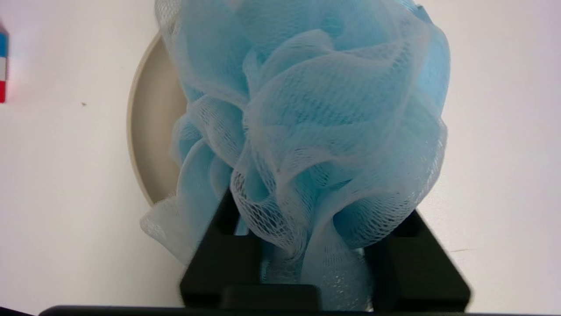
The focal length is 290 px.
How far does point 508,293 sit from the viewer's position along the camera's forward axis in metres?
0.255

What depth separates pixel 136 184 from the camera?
0.244 m

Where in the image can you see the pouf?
[315, 119]

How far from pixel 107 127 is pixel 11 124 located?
80mm

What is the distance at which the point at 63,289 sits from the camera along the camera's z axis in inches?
9.85

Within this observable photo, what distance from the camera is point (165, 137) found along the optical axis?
0.228m

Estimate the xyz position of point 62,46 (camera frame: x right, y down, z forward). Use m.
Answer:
(-0.183, -0.096, 0.235)

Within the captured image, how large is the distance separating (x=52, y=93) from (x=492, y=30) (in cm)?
37.3

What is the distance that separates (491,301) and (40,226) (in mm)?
405

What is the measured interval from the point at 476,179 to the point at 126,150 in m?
0.303

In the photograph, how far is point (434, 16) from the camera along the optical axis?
23.4 cm

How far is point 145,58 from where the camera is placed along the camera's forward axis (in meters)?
0.206

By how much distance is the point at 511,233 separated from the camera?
0.250 metres

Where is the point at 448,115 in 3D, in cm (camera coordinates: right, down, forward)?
(14.1, -3.9, 24.1)

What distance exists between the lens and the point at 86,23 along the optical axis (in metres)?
0.234
